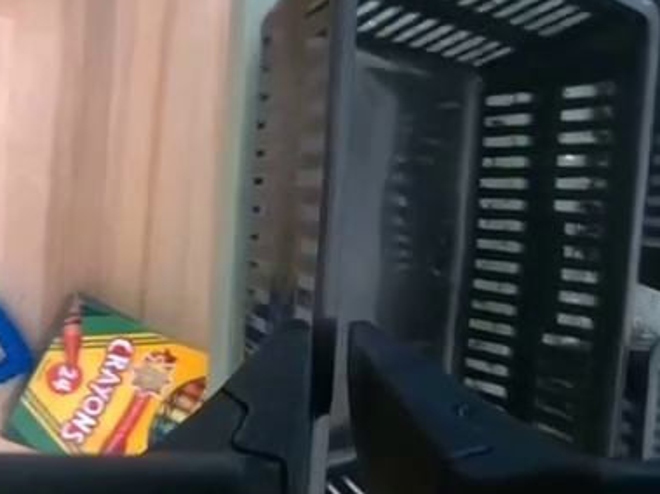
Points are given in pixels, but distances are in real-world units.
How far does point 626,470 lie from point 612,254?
147 millimetres

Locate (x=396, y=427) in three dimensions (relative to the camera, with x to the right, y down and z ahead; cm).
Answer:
(0.9, 2.4, 7.7)

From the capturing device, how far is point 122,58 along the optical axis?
283 millimetres

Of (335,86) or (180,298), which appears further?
(180,298)

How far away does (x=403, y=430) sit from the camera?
0.075 m

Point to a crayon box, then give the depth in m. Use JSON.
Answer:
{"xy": [115, 383], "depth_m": 0.267}

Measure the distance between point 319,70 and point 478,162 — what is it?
10.7cm

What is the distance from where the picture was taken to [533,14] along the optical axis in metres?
0.166

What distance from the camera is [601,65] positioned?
17.5 centimetres

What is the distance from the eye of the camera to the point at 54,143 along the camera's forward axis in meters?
0.271

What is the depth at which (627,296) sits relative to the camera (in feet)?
0.548

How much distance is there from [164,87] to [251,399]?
10.21 inches

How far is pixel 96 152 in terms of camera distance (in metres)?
0.281

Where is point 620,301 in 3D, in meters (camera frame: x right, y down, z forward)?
(0.083, 0.016, 0.168)

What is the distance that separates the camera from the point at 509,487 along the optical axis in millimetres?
49

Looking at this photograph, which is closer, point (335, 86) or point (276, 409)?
point (276, 409)

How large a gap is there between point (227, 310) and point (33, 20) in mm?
201

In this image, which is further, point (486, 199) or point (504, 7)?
point (486, 199)
